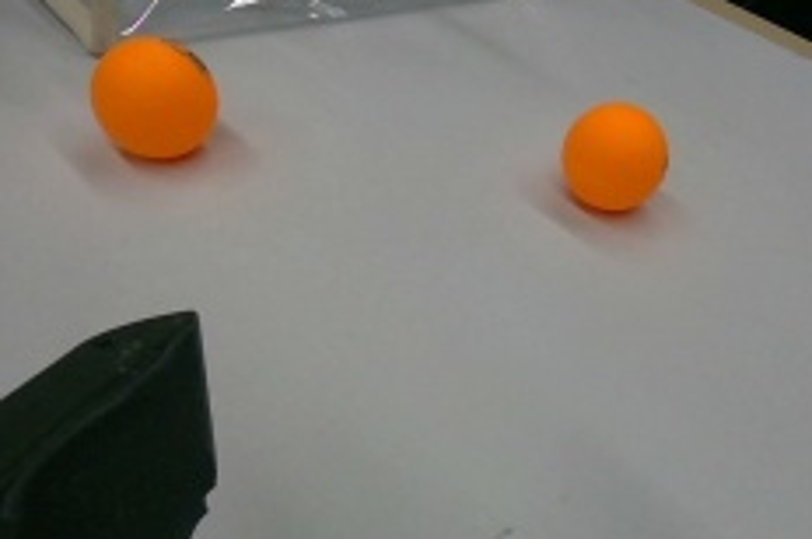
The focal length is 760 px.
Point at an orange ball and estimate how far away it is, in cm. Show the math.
Pixel: (155, 99)
Edges: (154, 36), (154, 159)
Apparent size = 159 - 36 = 123 px
Actual size ≈ 4.0 cm
Depth = focal length · actual size / apparent size = 760 · 4.0 / 123 = 24.7 cm
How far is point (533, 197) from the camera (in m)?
0.291
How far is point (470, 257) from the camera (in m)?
0.257
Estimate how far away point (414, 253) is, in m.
0.253
